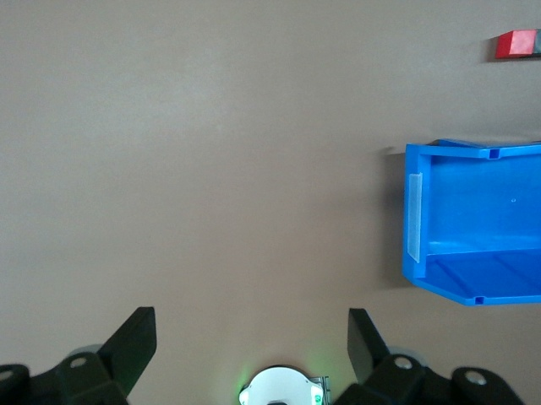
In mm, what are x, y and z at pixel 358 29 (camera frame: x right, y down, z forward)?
(136, -280, 516)

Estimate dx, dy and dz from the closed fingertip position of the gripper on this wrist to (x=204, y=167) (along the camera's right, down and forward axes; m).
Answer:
(-0.112, -0.132, 0.423)

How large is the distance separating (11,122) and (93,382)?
67.7cm

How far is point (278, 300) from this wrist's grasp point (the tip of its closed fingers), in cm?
50.7

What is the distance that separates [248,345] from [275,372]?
0.277 ft

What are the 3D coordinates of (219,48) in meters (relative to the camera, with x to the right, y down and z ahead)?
(-0.088, -0.259, 0.534)

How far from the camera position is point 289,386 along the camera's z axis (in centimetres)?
70.3

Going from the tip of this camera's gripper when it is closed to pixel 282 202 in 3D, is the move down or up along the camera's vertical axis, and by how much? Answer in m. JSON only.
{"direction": "up", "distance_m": 0.068}

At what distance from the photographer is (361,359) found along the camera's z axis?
5.02 inches

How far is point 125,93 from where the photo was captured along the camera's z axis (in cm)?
56.0

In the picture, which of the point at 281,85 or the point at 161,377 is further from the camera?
the point at 161,377

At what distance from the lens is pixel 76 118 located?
0.58 m

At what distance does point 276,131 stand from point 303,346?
442mm

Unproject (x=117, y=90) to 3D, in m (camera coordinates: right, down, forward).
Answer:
(-0.267, -0.199, 0.559)

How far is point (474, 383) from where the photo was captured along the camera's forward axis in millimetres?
93

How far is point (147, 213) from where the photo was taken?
61.7 cm

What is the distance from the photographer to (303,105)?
0.55 metres

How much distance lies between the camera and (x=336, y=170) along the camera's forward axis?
1.896ft

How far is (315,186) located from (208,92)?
0.25 metres

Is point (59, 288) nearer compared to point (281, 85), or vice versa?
point (281, 85)

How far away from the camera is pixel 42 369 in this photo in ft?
2.40

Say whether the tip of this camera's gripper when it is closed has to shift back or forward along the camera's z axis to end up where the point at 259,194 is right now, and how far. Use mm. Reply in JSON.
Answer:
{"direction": "forward", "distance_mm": 432}

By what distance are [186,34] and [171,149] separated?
7.55 inches

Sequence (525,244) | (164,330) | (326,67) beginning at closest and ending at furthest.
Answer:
(326,67)
(525,244)
(164,330)

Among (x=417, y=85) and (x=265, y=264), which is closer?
(x=417, y=85)

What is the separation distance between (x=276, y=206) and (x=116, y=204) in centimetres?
30.3

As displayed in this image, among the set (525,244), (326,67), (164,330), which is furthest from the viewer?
(164,330)
